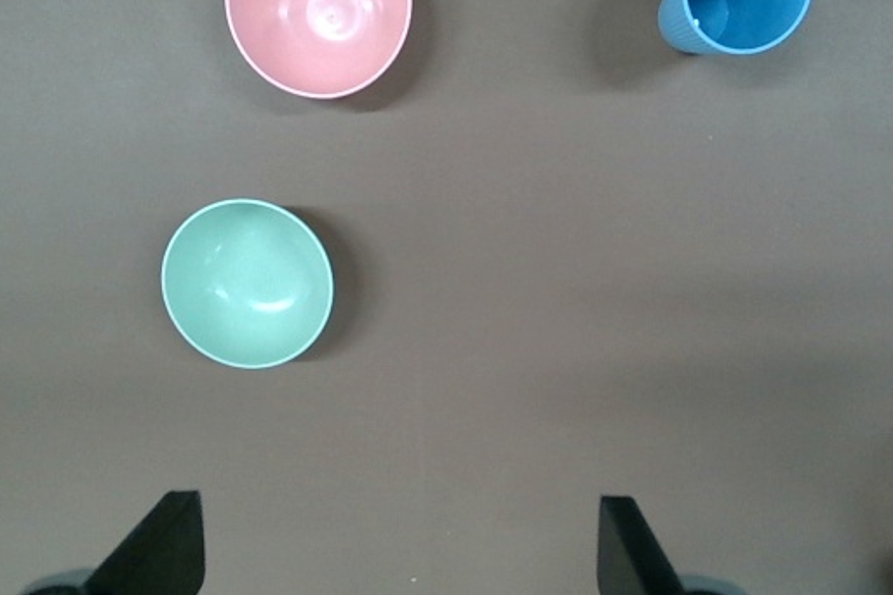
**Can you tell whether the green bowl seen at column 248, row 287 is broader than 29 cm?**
nope

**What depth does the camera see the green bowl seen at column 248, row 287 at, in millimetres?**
It's 578 mm away.

